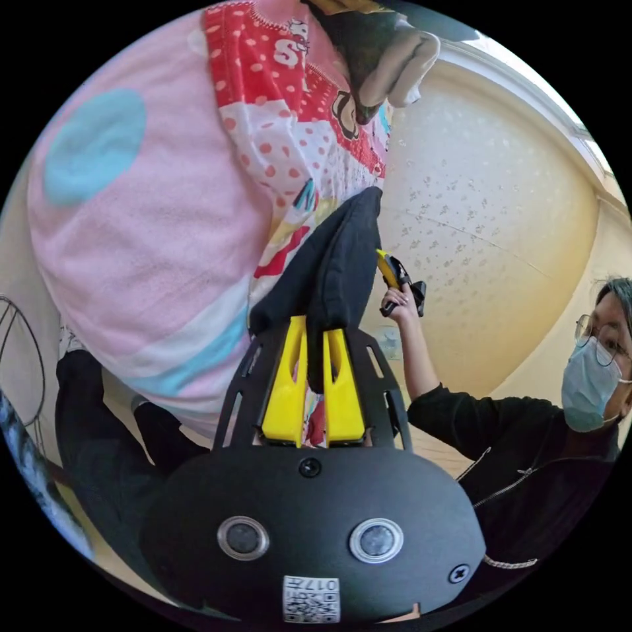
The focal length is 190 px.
(1) Am I right that the point at <267, 249> is closer to the camera than the point at <267, 240>, or not?
a. Yes b. No
Solution: a
(2) What's the distance from my viewpoint to the point at <196, 174>?
a. 3.5 in b. 1.0 in c. 1.9 in
Solution: a
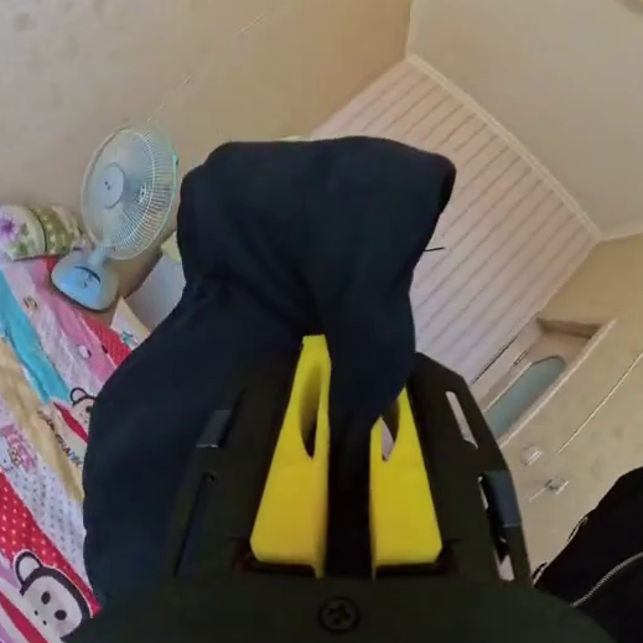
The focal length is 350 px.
(3) Am I right that the point at <157, 114> is closer to the camera than the point at <476, 286>, or not?
a. No b. Yes
Solution: b
(4) What's the distance from my viewpoint to the point at <55, 243>?
a. 6.1 in b. 50.2 in c. 12.3 in d. 24.8 in
Solution: b
